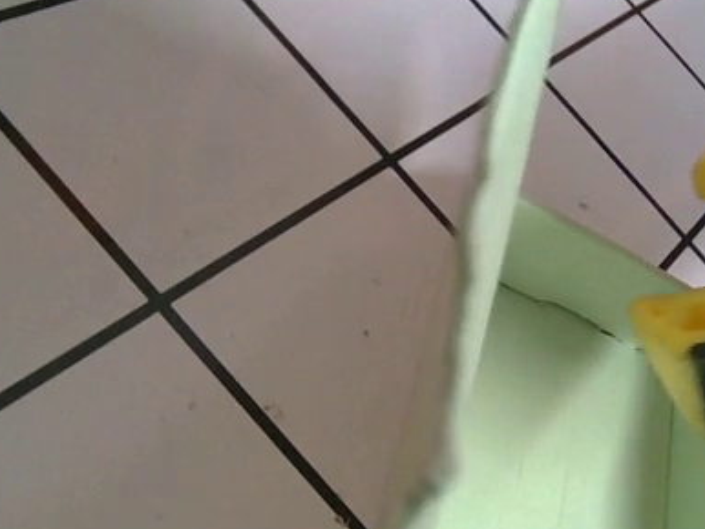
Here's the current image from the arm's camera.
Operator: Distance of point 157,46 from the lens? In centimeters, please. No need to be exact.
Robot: I'd estimate 25 centimeters.
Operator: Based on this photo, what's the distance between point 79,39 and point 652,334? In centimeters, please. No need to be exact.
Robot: Approximately 19 centimeters.
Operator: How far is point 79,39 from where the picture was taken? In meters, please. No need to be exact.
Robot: Roughly 0.24 meters.
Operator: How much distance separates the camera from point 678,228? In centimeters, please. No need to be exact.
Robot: About 31 centimeters.
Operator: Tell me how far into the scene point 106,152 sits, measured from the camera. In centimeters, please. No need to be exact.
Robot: 23 centimeters or so.
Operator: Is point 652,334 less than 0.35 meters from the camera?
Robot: Yep
